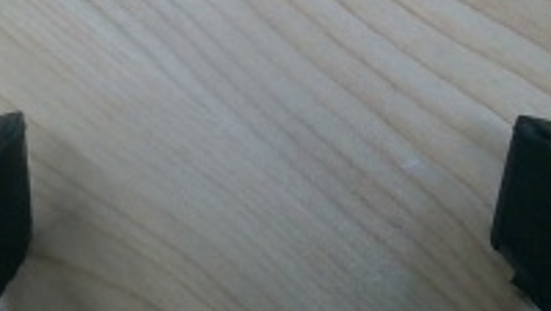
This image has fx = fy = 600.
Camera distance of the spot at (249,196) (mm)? 109 mm.
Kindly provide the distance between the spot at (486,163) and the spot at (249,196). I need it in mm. 44 mm.
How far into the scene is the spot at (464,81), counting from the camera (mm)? 120 mm.
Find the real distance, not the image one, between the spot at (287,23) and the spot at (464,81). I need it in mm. 36 mm.
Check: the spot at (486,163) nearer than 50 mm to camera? Nope.
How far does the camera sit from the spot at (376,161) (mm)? 113 mm.
